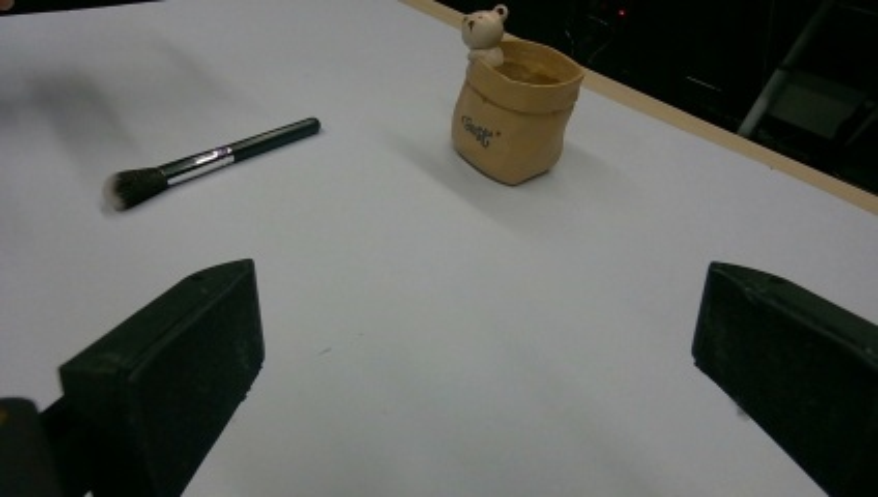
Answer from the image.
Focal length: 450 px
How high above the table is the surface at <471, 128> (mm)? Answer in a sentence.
Its height is 32 millimetres.
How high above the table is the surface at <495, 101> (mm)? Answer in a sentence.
Its height is 59 millimetres.
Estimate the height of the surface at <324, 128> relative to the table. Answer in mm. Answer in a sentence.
It's 0 millimetres up.
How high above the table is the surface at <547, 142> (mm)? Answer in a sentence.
Its height is 35 millimetres.
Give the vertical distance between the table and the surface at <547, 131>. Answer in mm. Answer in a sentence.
It's 44 millimetres up.
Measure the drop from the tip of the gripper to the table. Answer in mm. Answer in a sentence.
I'd estimate 105 millimetres.
